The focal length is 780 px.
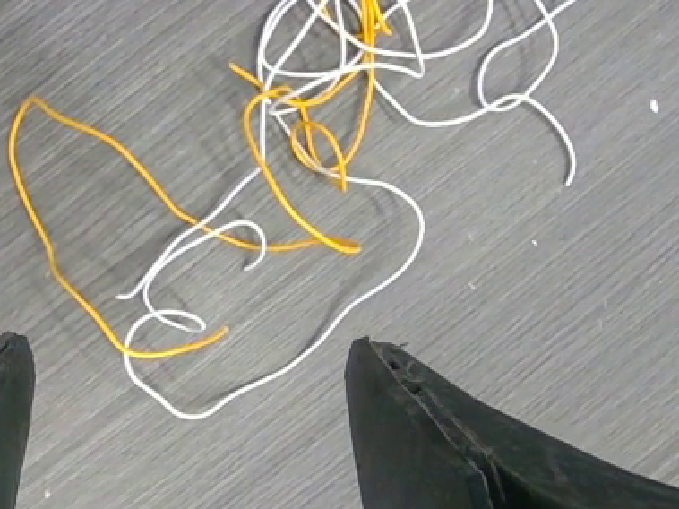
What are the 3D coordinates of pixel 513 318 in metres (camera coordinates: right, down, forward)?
(0.077, 0.029, 0.369)

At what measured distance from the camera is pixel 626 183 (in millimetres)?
374

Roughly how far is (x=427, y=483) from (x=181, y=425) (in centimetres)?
24.1

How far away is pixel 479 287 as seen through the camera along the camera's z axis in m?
0.36

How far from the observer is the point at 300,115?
0.31 m

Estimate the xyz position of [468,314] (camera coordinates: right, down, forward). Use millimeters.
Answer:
(56, 27, 360)

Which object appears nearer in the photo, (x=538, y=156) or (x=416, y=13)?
(x=416, y=13)

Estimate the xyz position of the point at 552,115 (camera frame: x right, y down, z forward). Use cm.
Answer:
(9.0, -6.0, 35.4)

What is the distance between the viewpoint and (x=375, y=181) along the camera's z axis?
314mm

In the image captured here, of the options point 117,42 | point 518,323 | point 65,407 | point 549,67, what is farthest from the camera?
point 518,323

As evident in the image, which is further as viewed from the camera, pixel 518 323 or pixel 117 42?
pixel 518 323

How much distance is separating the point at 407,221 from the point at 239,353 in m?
0.09

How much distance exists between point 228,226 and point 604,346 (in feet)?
0.64

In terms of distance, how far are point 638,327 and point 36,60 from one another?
29.8 centimetres

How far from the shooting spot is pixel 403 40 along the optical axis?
0.33 metres

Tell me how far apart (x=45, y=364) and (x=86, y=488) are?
5.8 cm

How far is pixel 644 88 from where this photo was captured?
367 millimetres

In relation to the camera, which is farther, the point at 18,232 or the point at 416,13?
the point at 416,13

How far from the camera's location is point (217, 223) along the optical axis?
12.31 inches

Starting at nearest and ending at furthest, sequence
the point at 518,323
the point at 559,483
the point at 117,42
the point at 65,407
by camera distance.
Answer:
the point at 559,483, the point at 117,42, the point at 65,407, the point at 518,323

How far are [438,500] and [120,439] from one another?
24.7 centimetres

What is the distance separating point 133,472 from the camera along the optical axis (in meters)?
0.32

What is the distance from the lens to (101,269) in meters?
0.30
